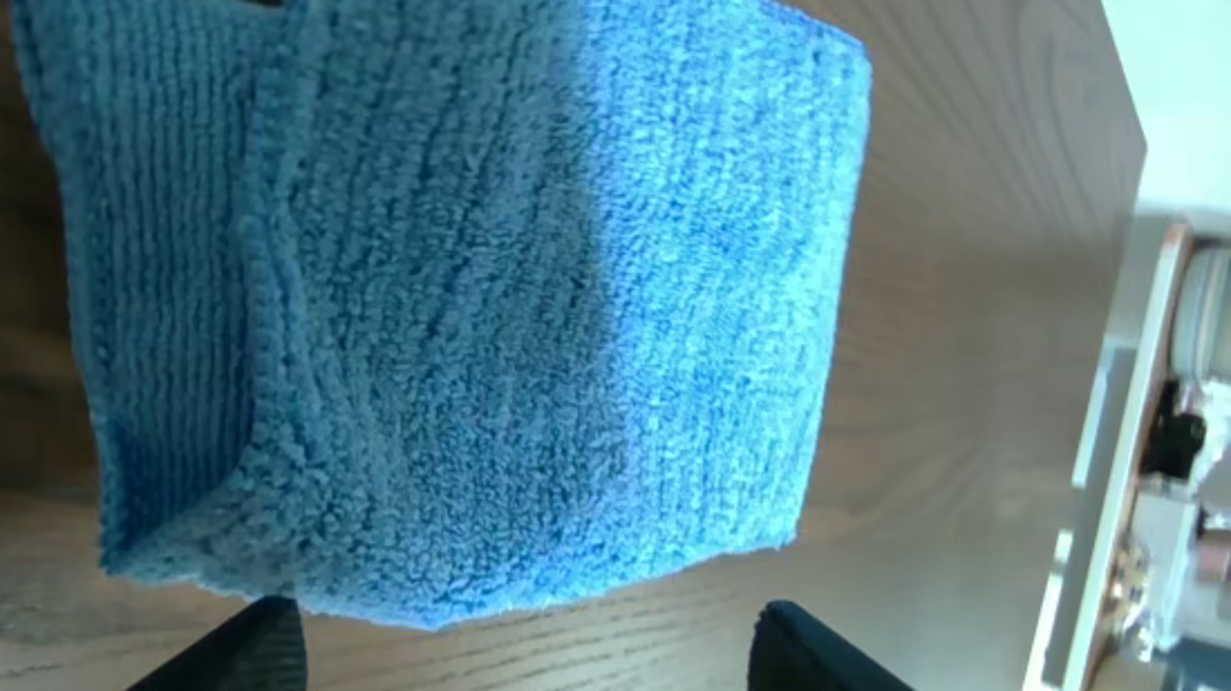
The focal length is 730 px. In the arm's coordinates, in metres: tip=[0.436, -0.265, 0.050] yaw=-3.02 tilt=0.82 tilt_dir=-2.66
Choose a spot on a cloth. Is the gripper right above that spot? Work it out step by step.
Cloth: at (457, 197)
Where the gripper would land: (430, 588)
Error right in the image ≈ 0.010 m
Error up in the image ≈ 0.056 m
Image right, in the arm's axes = (cos(yaw), sin(yaw)) = (cos(-3.02), sin(-3.02)) = (-0.993, -0.121)
Image up, in the arm's axes = (-sin(yaw), cos(yaw)) = (0.121, -0.993)
Move = error right × image right + error up × image up = 0.010 × (-0.993, -0.121) + 0.056 × (0.121, -0.993) = (-0.003, -0.057) m
Goal = tip + move = (0.436, -0.265) + (-0.003, -0.057) = (0.433, -0.322) m
Distance to move = √((-0.003)² + (-0.057)²) = 0.057 m
Lined up (within 0.02 m)? 0.057 ≥ 0.02, so no
